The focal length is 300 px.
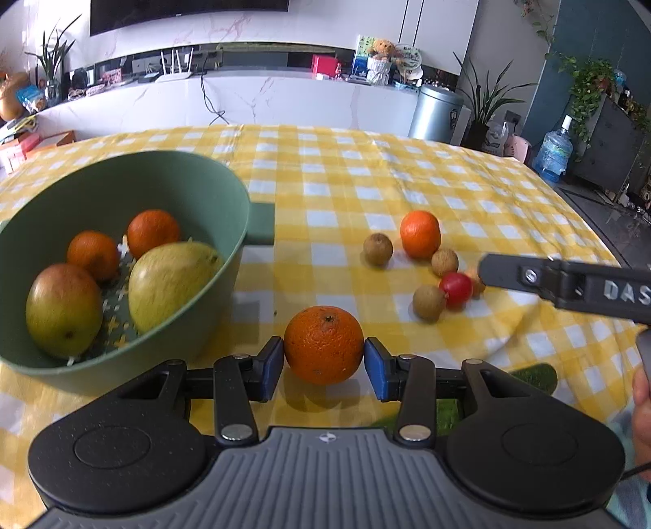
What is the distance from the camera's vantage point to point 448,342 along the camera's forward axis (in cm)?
21.7

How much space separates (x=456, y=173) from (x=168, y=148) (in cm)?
45.9

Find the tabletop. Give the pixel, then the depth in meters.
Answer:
(346, 195), 0.344 meters

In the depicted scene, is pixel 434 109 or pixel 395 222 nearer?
pixel 395 222

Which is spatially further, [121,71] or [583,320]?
[121,71]

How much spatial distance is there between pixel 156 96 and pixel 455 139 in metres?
1.81

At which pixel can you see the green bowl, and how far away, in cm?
(228,191), 19.5 cm

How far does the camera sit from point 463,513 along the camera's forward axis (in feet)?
0.12

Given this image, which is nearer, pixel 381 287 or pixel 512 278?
pixel 512 278

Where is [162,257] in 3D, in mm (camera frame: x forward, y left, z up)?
(152, 91, 8)

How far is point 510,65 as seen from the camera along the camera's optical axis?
1.54m

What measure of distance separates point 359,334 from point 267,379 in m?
0.06

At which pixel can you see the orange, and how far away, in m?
[324, 344], 0.137 m

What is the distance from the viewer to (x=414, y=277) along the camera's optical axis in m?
0.26

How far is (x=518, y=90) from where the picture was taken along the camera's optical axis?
67.20 inches

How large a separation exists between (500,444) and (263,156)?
0.41 m

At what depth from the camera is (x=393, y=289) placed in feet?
0.82

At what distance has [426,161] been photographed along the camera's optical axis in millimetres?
466

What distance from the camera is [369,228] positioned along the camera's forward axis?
0.30 metres

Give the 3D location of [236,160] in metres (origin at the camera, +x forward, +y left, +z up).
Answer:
(0.373, 0.120, 0.148)
